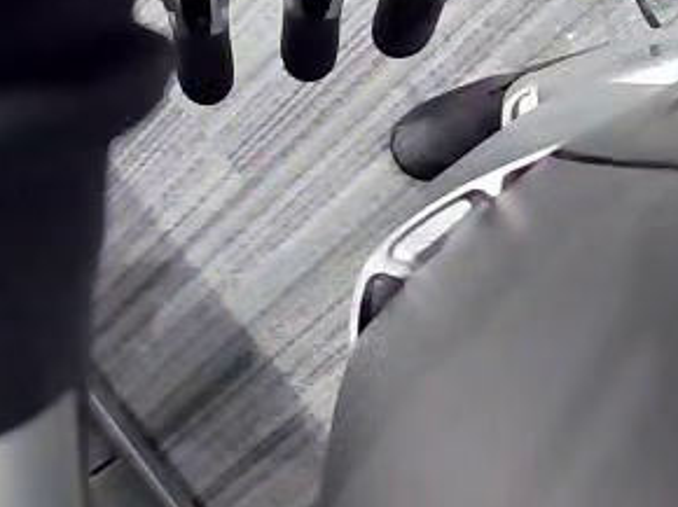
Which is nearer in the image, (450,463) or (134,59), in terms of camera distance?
(134,59)

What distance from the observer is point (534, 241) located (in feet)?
0.326

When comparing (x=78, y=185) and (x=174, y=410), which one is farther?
(x=174, y=410)

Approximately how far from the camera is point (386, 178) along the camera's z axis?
2.130 ft

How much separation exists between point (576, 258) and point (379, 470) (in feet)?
0.137

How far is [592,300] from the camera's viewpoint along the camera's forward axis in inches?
3.27

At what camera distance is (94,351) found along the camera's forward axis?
740 millimetres

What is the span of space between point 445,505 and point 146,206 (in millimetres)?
649

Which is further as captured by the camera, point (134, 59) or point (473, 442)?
point (473, 442)

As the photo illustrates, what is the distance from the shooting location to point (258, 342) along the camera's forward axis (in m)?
0.695

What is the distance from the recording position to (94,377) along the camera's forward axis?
74.5cm

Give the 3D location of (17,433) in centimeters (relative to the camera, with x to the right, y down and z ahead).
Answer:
(-2.8, 1.6, 6.0)

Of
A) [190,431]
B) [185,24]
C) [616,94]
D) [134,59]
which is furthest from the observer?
[190,431]

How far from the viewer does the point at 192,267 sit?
702mm

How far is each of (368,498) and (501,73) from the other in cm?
55.9

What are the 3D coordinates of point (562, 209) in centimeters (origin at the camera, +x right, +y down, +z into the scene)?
(3.0, -0.6, 10.3)

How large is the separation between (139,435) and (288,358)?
192mm

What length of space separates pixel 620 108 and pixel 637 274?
0.106 m

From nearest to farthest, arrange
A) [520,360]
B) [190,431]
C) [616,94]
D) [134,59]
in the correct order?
[134,59] < [520,360] < [616,94] < [190,431]

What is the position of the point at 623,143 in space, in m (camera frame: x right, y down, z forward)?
(0.043, -0.017, 0.118)

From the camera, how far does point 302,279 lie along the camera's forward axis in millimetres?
678

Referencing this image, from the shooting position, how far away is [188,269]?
0.704 meters

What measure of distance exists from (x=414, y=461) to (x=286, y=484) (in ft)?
2.084
